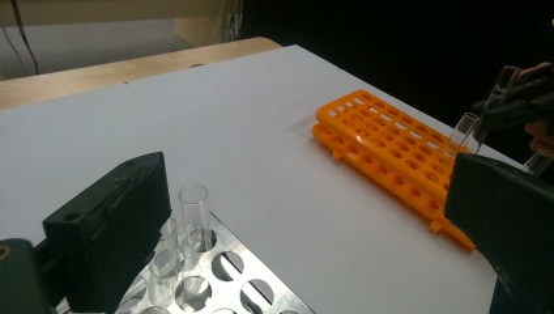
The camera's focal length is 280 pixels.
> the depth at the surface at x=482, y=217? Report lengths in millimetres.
75 mm, roughly.
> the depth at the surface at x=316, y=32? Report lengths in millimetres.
1332 mm, roughly.
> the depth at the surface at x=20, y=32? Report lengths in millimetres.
1179 mm, roughly.
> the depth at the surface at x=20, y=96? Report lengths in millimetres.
369 mm, roughly.
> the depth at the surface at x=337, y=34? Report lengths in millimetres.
1253 mm, roughly.
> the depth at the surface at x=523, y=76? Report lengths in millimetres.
313 mm, roughly.
